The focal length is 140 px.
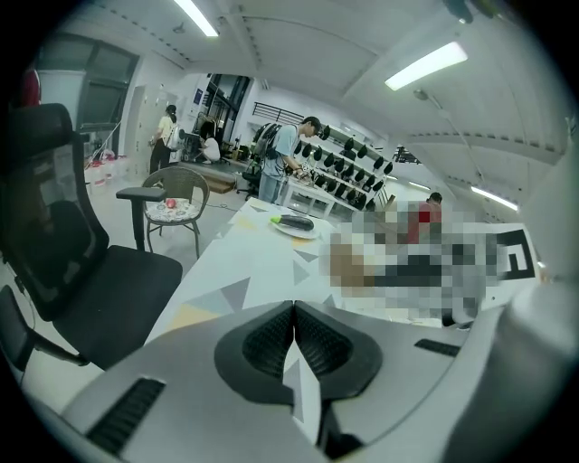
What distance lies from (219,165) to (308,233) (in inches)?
170.30

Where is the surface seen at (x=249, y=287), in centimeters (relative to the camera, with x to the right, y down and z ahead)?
(-7.2, 9.1, 21.7)

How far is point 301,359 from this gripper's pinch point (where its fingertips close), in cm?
11.8

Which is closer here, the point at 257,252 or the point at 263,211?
the point at 257,252

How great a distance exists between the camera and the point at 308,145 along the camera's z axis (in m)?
2.091

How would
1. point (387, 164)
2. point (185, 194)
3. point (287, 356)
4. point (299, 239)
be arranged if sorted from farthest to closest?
point (387, 164) → point (185, 194) → point (299, 239) → point (287, 356)

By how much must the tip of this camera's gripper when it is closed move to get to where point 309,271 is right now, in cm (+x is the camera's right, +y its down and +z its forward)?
(3.4, 3.6, 19.9)

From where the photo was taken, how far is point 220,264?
231mm

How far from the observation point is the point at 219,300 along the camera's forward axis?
0.574 feet

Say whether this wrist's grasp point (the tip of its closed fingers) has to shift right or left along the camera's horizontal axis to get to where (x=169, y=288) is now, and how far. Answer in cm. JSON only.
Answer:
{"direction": "left", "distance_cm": 44.0}

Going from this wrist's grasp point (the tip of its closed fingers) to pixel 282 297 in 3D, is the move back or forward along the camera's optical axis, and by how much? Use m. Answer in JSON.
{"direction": "forward", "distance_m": 0.113}

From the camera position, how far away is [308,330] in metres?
0.082

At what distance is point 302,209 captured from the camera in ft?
9.088

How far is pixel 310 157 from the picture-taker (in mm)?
2235

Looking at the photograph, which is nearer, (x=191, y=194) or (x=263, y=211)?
(x=263, y=211)

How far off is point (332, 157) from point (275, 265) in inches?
96.95

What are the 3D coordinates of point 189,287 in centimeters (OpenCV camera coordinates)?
(-15.4, 8.1, 17.0)

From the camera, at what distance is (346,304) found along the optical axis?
25.4 centimetres

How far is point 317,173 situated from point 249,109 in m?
6.056

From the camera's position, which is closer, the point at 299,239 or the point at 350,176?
the point at 299,239

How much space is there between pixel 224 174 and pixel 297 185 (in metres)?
2.390

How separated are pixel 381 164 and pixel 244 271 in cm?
300.9

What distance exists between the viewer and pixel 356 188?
8.168ft

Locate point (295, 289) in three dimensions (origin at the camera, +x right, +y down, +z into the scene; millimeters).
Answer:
(7, 107, 248)

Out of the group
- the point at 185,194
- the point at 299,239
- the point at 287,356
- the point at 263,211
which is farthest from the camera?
the point at 185,194

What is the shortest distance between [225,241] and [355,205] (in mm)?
2927

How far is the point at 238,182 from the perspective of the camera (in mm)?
2870
